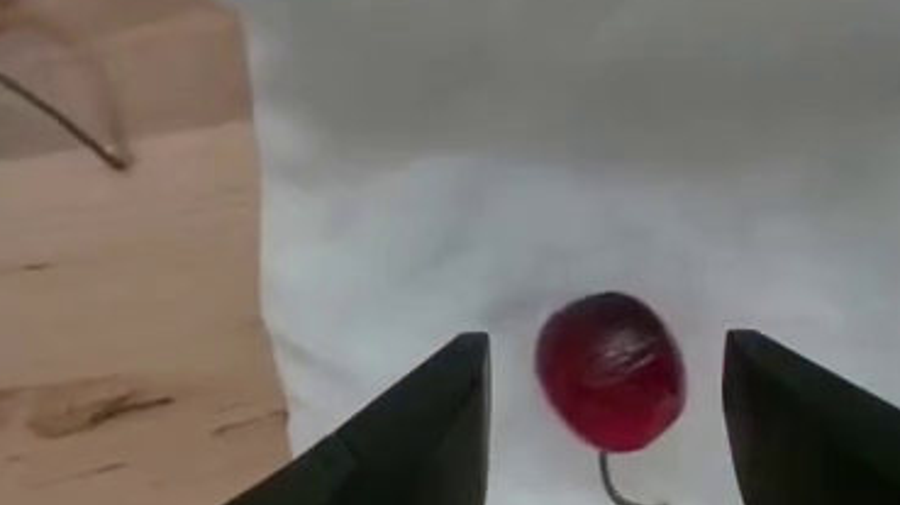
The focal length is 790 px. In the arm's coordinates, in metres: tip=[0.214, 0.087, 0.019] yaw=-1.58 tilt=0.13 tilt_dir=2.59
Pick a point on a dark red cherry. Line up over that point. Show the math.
Dark red cherry: pixel (606, 369)
Going straight down, the gripper lands at: (618, 327)
Error right in the image ≈ -0.001 m
Error up in the image ≈ -0.005 m
Image right, in the arm's axes = (cos(yaw), sin(yaw)) = (cos(-1.58), sin(-1.58)) = (-0.009, -1.000)
Image up, in the arm's axes = (-sin(yaw), cos(yaw)) = (1.000, -0.009)
Move = error right × image right + error up × image up = -0.001 × (-0.009, -1.000) + (-0.005) × (1.000, -0.009) = (-0.005, 0.001) m
New position = tip + move = (0.214, 0.087) + (-0.005, 0.001) = (0.209, 0.088) m
Distance to move = √((-0.005)² + 0.001²) = 0.005 m
Lined up to begin with (within 0.02 m)? 0.005 < 0.02, so yes
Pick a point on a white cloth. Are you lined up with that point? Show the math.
White cloth: pixel (771, 154)
Going straight down, the gripper lands at: (618, 327)
Error right in the image ≈ 0.022 m
Error up in the image ≈ 0.023 m
Image right, in the arm's axes = (cos(yaw), sin(yaw)) = (cos(-1.58), sin(-1.58)) = (-0.009, -1.000)
Image up, in the arm's axes = (-sin(yaw), cos(yaw)) = (1.000, -0.009)
Move = error right × image right + error up × image up = 0.022 × (-0.009, -1.000) + 0.023 × (1.000, -0.009) = (0.023, -0.022) m
New position = tip + move = (0.214, 0.087) + (0.023, -0.022) = (0.237, 0.065) m
Distance to move = √(0.023² + (-0.022)²) = 0.032 m
Lined up (within 0.02 m)? 0.032 ≥ 0.02, so no
